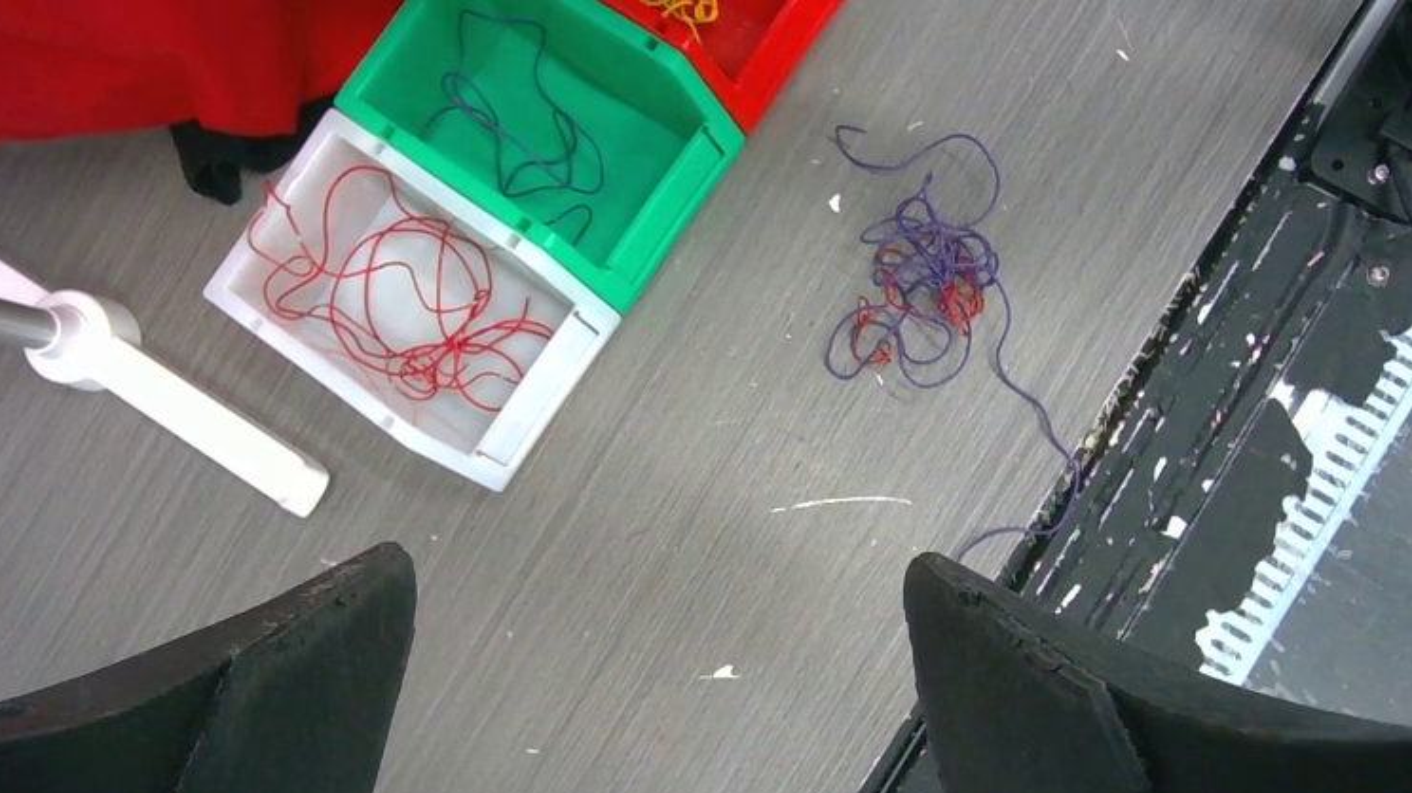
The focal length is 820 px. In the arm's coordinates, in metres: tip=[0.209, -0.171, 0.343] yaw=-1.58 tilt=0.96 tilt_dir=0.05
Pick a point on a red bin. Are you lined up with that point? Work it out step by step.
Red bin: pixel (744, 48)
Where the gripper would land if lowered vertically: (719, 540)
Error right in the picture ≈ 0.019 m
Error up in the picture ≈ 0.291 m
Picture right, in the arm's axes = (cos(yaw), sin(yaw)) = (cos(-1.58), sin(-1.58)) = (-0.009, -1.000)
Picture up, in the arm's axes = (-sin(yaw), cos(yaw)) = (1.000, -0.009)
Move = error right × picture right + error up × picture up = 0.019 × (-0.009, -1.000) + 0.291 × (1.000, -0.009) = (0.291, -0.022) m
Goal = tip + move = (0.209, -0.171) + (0.291, -0.022) = (0.500, -0.193) m
Length of the move = √(0.291² + (-0.022)²) = 0.292 m
Lined up (within 0.02 m)? 0.292 ≥ 0.02, so no
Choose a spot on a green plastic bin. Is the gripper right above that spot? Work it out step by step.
Green plastic bin: pixel (600, 103)
Where the gripper would land if lowered vertically: (719, 540)
Error right in the picture ≈ -0.067 m
Error up in the picture ≈ 0.260 m
Picture right, in the arm's axes = (cos(yaw), sin(yaw)) = (cos(-1.58), sin(-1.58)) = (-0.009, -1.000)
Picture up, in the arm's axes = (-sin(yaw), cos(yaw)) = (1.000, -0.009)
Move = error right × picture right + error up × picture up = -0.067 × (-0.009, -1.000) + 0.260 × (1.000, -0.009) = (0.261, 0.065) m
Goal = tip + move = (0.209, -0.171) + (0.261, 0.065) = (0.470, -0.106) m
Length of the move = √(0.261² + 0.065²) = 0.269 m
Lined up (within 0.02 m)? 0.269 ≥ 0.02, so no
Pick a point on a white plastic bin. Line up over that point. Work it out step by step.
White plastic bin: pixel (310, 308)
Where the gripper would land if lowered vertically: (719, 540)
Error right in the picture ≈ -0.242 m
Error up in the picture ≈ 0.140 m
Picture right, in the arm's axes = (cos(yaw), sin(yaw)) = (cos(-1.58), sin(-1.58)) = (-0.009, -1.000)
Picture up, in the arm's axes = (-sin(yaw), cos(yaw)) = (1.000, -0.009)
Move = error right × picture right + error up × picture up = -0.242 × (-0.009, -1.000) + 0.140 × (1.000, -0.009) = (0.142, 0.241) m
Goal = tip + move = (0.209, -0.171) + (0.142, 0.241) = (0.351, 0.070) m
Length of the move = √(0.142² + 0.241²) = 0.280 m
Already lined up (within 0.02 m)? 0.280 ≥ 0.02, so no
